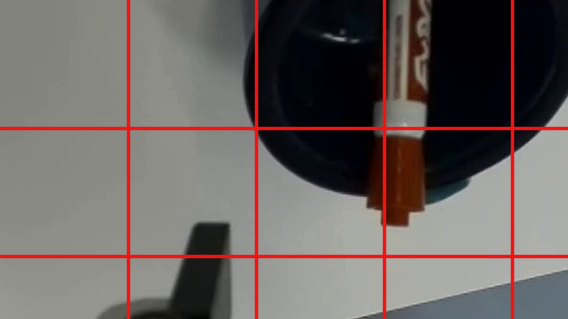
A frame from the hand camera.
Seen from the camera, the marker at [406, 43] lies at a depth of 24.3 centimeters.
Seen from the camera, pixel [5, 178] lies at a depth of 34.7 centimeters.
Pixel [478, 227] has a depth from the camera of 41.7 centimeters.
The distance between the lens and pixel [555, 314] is 102.3 centimeters.
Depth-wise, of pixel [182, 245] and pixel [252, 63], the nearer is pixel [252, 63].
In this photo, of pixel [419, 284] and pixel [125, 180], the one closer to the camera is pixel [125, 180].
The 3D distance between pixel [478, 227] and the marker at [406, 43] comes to 20.0 centimeters.
